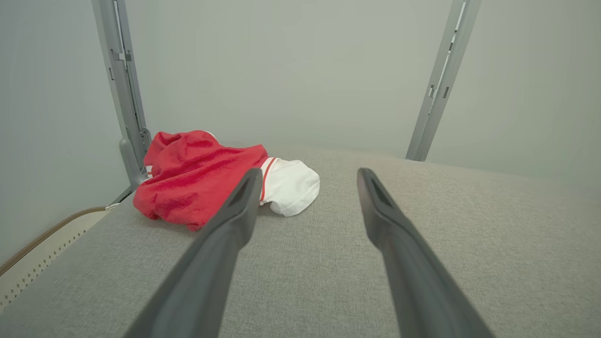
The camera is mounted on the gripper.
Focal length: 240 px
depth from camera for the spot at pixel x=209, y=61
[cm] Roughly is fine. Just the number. 75
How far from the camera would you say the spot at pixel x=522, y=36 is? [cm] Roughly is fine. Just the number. 64
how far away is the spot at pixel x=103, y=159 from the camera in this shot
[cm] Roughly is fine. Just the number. 67
